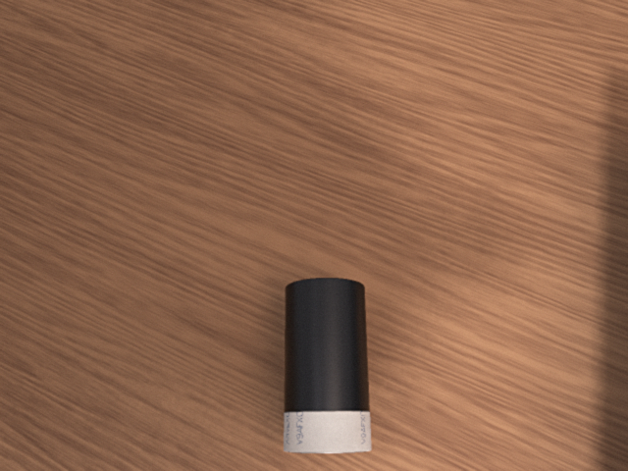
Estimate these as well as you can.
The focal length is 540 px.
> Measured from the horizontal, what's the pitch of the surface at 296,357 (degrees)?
38
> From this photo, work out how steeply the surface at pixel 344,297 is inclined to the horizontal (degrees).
32
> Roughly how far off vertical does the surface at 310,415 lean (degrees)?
73
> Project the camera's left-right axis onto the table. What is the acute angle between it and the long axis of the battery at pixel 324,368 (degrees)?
89
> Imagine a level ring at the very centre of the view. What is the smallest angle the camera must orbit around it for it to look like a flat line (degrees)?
70
